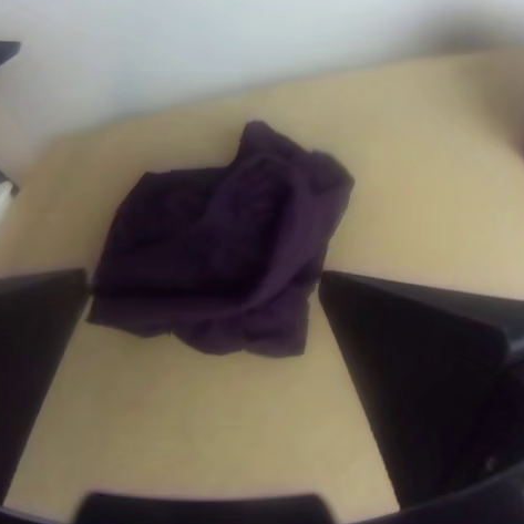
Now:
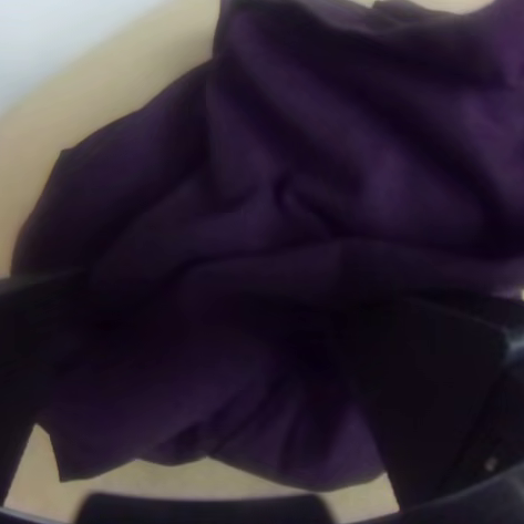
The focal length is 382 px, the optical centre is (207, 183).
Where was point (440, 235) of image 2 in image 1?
[274, 246]
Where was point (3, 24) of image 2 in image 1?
[124, 60]
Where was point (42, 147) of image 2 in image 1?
[133, 161]
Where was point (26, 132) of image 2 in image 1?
[123, 146]
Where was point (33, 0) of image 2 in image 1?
[151, 52]
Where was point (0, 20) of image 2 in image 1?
[123, 57]
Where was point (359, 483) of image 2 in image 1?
[224, 346]
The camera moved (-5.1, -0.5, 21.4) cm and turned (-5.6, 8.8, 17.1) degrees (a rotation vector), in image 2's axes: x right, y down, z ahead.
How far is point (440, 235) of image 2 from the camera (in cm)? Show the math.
Same point in image 1: (274, 246)
Lens distortion: too large to triangulate
Estimated depth ≈ 9.4 cm
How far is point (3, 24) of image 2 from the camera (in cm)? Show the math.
Same point in image 1: (124, 60)
Lens distortion: too large to triangulate
Estimated depth ≈ 51.4 cm
